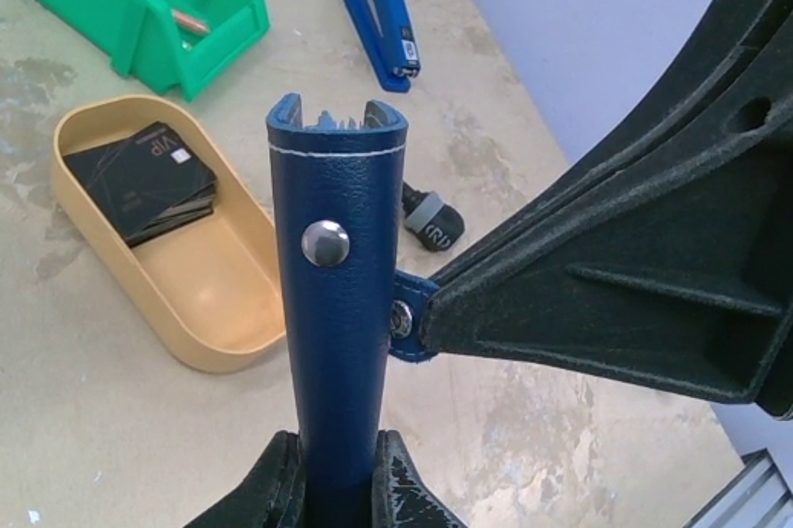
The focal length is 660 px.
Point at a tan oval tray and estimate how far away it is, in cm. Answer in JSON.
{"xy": [196, 276], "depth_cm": 44.1}
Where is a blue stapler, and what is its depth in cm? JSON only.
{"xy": [391, 23], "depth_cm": 61.4}
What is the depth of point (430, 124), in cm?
64.9
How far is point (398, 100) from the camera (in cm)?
63.9
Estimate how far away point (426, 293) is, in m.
0.149
